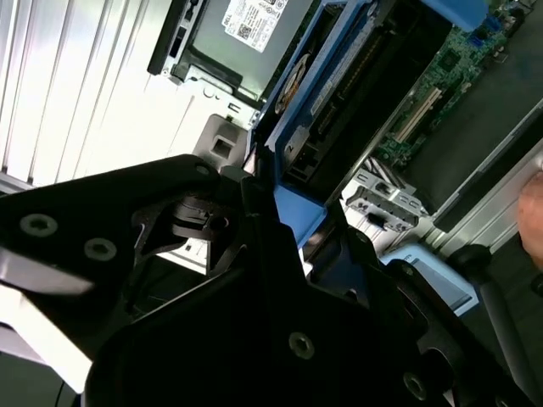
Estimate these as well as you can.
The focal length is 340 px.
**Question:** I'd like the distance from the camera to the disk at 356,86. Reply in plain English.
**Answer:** Seen from the camera, the disk at 356,86 lies at a depth of 11.8 cm.

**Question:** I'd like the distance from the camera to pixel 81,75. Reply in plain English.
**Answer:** Seen from the camera, pixel 81,75 lies at a depth of 45.9 cm.

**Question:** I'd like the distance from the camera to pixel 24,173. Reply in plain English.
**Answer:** Seen from the camera, pixel 24,173 lies at a depth of 53.3 cm.

